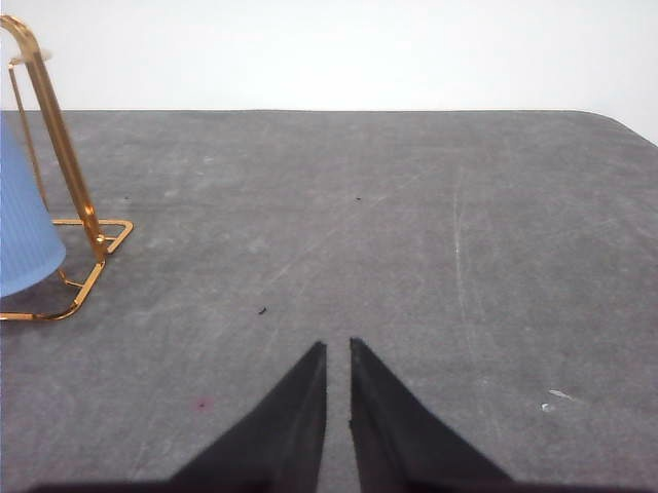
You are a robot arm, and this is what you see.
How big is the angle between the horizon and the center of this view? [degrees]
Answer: 33
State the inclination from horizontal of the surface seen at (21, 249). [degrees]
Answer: 77
